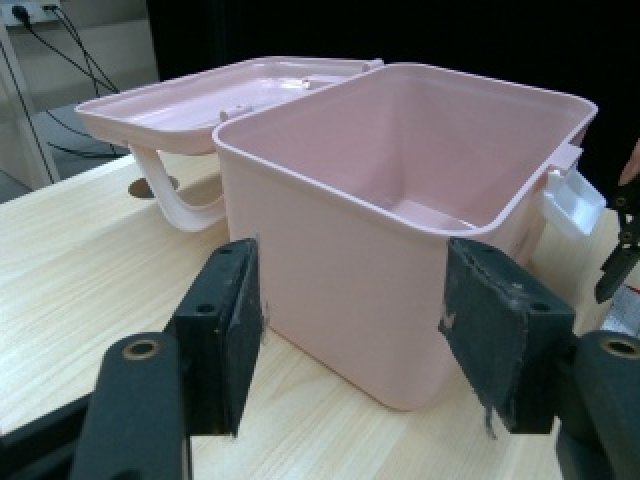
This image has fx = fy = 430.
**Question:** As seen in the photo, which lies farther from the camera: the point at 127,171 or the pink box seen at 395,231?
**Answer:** The point at 127,171.

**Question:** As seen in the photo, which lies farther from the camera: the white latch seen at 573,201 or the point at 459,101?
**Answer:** The point at 459,101.

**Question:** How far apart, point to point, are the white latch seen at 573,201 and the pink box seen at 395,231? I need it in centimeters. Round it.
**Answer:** Roughly 11 cm.

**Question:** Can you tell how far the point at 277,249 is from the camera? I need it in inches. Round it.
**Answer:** Roughly 9 in.

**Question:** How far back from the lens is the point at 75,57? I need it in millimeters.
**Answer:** Roughly 1398 mm.

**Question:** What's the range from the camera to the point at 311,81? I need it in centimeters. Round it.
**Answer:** Roughly 41 cm.

